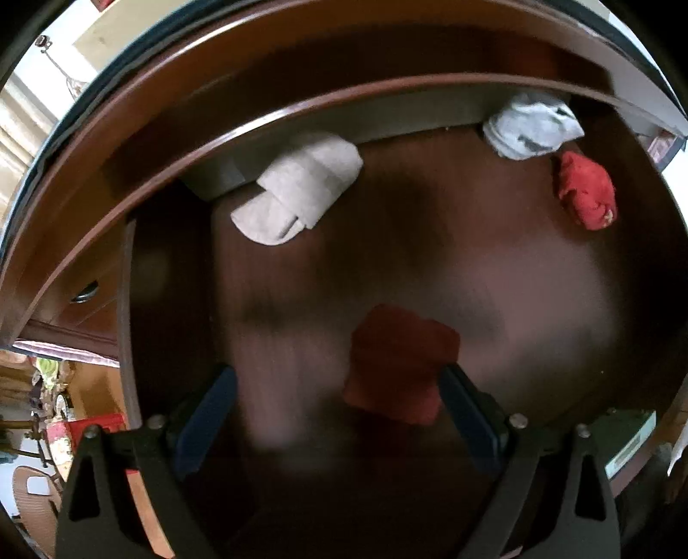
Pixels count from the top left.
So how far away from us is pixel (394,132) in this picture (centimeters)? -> The distance between the camera and pixel (394,132) comes out to 17.5 cm.
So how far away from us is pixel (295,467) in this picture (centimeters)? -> The distance between the camera and pixel (295,467) comes out to 15.2 cm.
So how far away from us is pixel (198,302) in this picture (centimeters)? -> The distance between the camera and pixel (198,302) comes out to 17.5 cm.
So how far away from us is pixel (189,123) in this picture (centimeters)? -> The distance between the camera and pixel (189,123) comes out to 7.8 cm.
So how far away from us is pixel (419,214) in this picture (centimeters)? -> The distance between the camera and pixel (419,214) comes out to 17.7 cm.
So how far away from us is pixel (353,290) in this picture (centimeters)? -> The distance between the camera and pixel (353,290) comes out to 17.4 cm.
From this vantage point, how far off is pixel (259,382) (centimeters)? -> Pixel (259,382) sits 17.1 cm from the camera.
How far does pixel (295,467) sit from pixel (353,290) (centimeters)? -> A string stretched from pixel (353,290) to pixel (295,467) would measure 12.9 cm.
